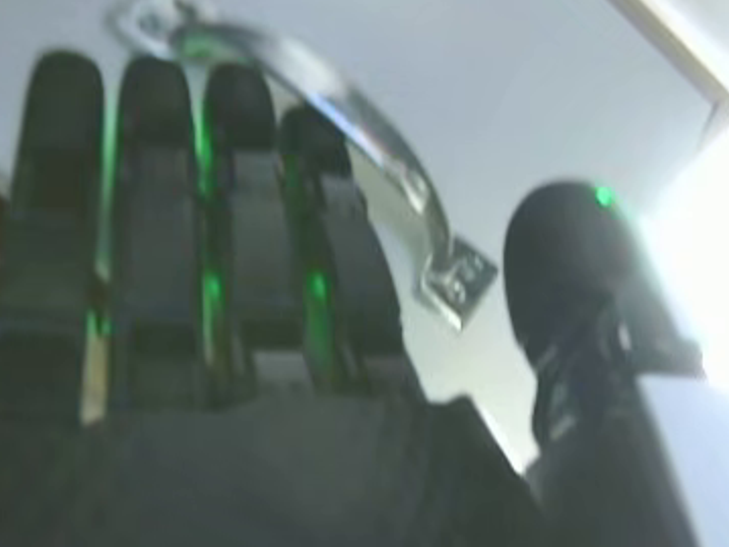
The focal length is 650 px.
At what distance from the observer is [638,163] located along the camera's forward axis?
1.005 feet

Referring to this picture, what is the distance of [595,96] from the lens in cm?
30.8

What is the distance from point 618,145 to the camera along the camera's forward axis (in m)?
0.305

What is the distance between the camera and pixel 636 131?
1.018 ft

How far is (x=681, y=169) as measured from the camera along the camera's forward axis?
0.313 meters

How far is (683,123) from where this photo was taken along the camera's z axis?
1.050ft

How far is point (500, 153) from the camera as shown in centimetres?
28.3

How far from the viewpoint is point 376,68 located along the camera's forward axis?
10.79 inches

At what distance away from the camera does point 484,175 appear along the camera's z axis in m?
0.277
